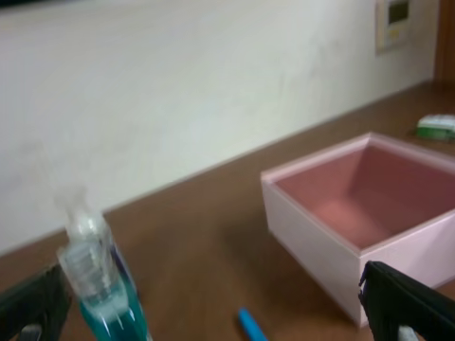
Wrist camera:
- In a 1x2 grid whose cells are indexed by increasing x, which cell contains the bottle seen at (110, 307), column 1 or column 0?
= column 0
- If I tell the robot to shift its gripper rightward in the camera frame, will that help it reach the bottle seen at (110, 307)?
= no
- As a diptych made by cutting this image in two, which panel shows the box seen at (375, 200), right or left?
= right
